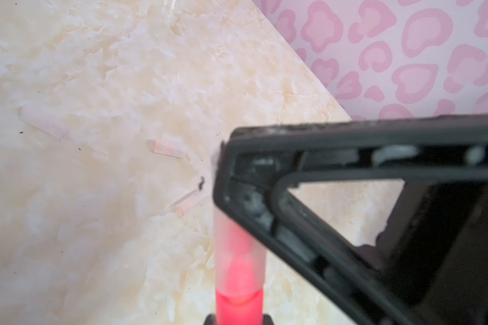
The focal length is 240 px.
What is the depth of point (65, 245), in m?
0.20
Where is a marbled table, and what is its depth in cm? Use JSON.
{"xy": [48, 273], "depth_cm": 19.3}
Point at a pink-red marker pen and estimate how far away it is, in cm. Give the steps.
Position in the image: (239, 312)
Endpoints: (215, 307), (262, 307)
Span in the image = 262 - 215 = 47 px
Actual span ≈ 1.4 cm
Depth = focal length * actual span / span in the image = 240 * 1.4 / 47 = 7.1 cm
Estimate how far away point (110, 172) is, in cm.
24.6
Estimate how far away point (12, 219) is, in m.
0.20
